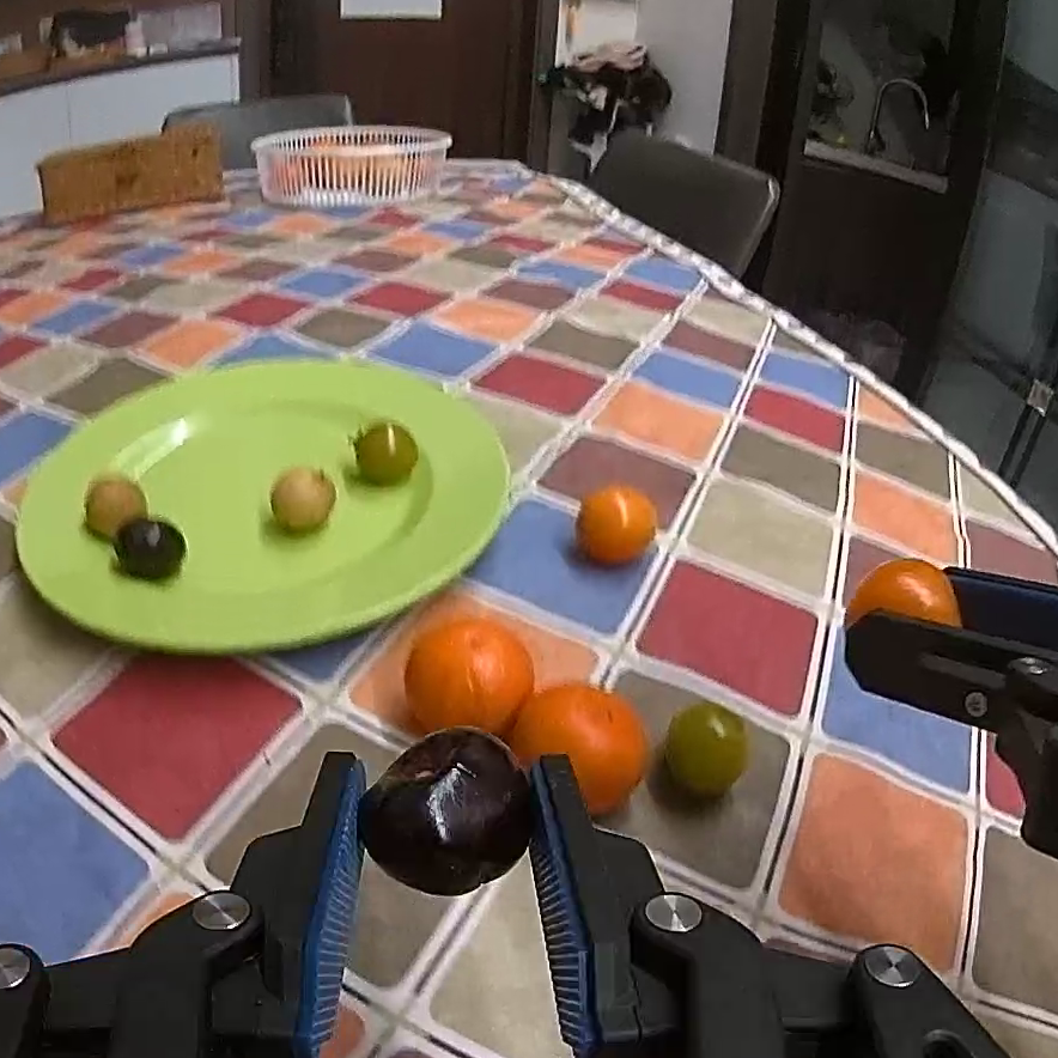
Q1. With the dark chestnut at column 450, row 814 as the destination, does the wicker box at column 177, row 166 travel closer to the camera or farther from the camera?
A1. closer

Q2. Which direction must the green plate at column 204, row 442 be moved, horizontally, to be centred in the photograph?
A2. right

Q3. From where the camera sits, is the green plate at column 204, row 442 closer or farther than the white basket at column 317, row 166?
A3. closer

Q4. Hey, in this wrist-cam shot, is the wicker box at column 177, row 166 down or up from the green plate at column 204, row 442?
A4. up

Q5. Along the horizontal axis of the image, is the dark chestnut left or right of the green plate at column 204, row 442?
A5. right

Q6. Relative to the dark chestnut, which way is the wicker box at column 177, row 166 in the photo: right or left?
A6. left

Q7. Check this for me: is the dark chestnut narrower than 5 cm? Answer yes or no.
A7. yes

